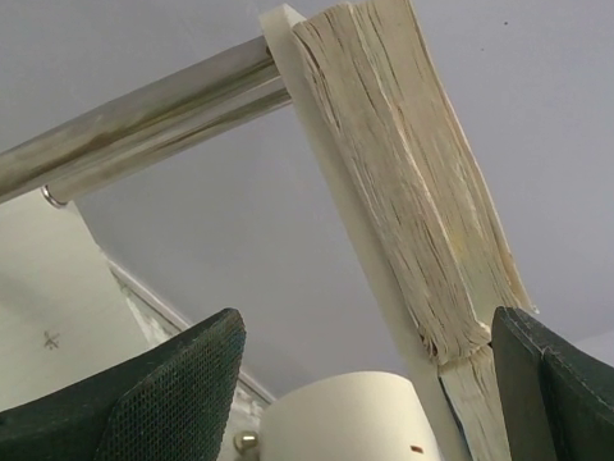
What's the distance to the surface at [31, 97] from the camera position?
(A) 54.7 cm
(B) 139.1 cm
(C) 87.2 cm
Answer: A
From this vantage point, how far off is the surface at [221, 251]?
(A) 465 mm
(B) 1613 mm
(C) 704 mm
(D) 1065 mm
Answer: C
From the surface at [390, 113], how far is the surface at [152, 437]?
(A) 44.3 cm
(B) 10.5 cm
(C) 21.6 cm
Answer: C
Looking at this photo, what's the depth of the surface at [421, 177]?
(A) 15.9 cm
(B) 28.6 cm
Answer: B
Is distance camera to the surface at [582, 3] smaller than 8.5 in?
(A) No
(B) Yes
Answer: A
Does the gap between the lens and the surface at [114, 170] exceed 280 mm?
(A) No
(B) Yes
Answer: B
